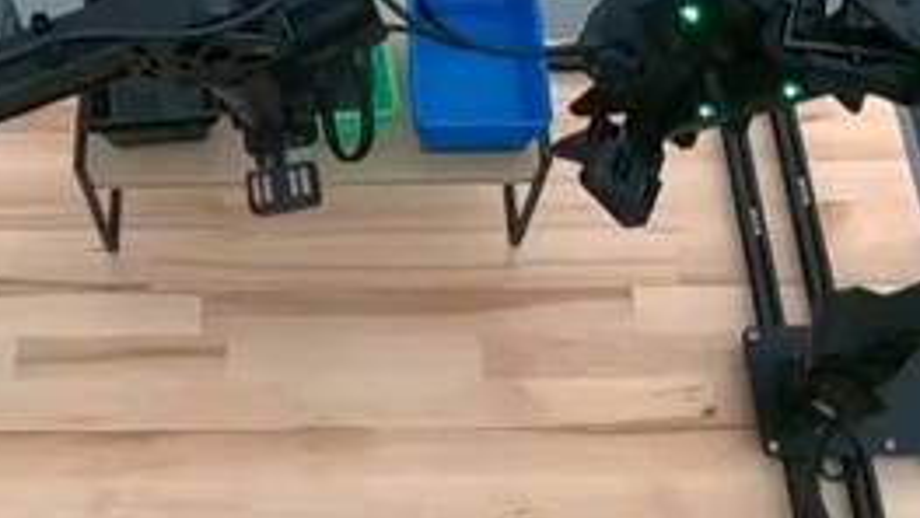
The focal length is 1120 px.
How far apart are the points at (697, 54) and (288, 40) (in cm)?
25.7
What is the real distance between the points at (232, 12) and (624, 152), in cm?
26.1
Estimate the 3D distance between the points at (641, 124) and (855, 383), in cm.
35.0
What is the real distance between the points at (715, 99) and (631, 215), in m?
0.087
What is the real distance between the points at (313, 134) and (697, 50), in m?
0.302
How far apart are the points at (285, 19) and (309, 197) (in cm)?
16.1
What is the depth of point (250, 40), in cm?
70.2
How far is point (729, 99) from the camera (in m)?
0.682
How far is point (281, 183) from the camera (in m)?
0.842
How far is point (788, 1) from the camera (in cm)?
62.0
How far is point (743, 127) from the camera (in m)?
0.702
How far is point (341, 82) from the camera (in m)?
0.825
